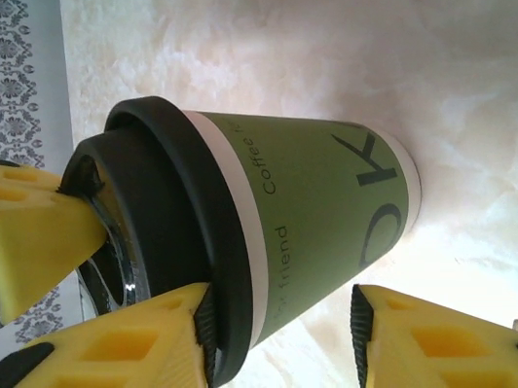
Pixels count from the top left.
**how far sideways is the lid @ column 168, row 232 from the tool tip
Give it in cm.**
2.8 centimeters left

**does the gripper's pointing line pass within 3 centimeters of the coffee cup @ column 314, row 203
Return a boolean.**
true

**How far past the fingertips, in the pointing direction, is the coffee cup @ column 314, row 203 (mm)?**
27 millimeters

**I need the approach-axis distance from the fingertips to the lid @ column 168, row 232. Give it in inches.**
0.2 inches

